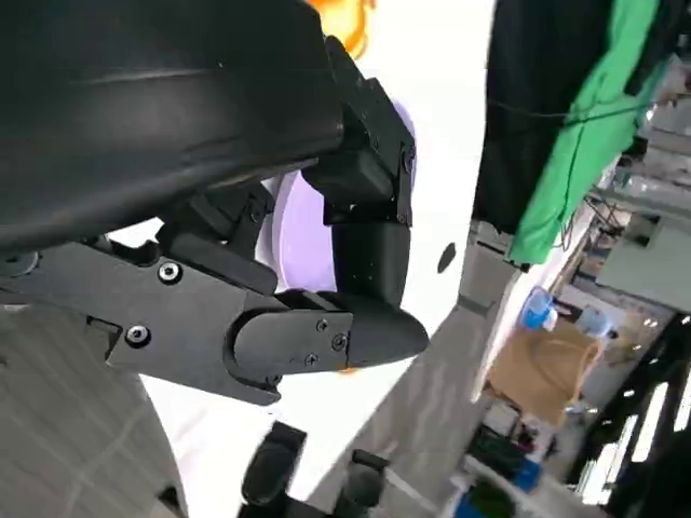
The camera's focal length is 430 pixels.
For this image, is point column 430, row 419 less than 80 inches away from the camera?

no

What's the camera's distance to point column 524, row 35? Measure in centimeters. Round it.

Maybe 67 centimeters.

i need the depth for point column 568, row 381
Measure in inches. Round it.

Somewhere near 51 inches.

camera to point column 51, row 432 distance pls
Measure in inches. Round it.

Its depth is about 39 inches.

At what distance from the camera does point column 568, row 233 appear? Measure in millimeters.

1166 millimeters from the camera.

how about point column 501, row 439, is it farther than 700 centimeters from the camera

no

